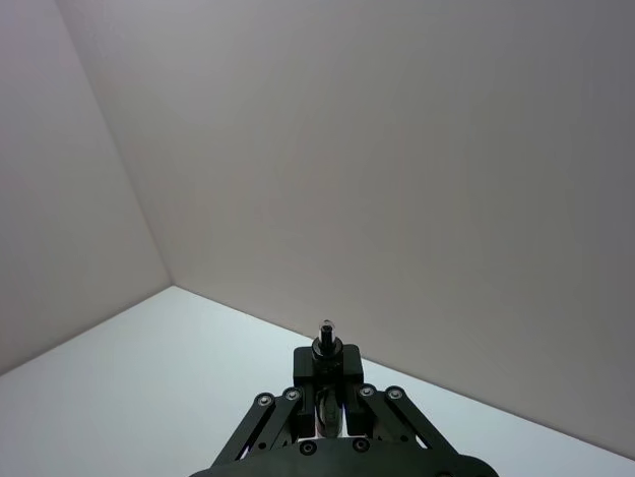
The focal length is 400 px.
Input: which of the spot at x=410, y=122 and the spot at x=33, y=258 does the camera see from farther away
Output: The spot at x=33, y=258.
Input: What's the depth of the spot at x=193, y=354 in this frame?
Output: 26.8 in.
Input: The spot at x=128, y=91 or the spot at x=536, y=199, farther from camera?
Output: The spot at x=128, y=91.
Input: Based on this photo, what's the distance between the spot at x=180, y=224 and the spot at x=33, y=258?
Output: 10.1 in.
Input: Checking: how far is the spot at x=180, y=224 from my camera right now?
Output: 31.4 in.
